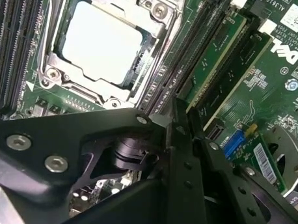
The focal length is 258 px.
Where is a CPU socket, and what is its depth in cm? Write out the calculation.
Pixel: (107, 45)
Opposite edges: (46, 28), (166, 51)
Size in pixels = sqrt((166 - 46)^2 + (51 - 28)^2) = 122 px
Actual size ≈ 7.7 cm
Distance = focal length * actual size / size in pixels = 258 * 7.7 / 122 = 16.3 cm
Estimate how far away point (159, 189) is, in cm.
8.5
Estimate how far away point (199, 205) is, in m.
0.076
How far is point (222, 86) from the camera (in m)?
0.156
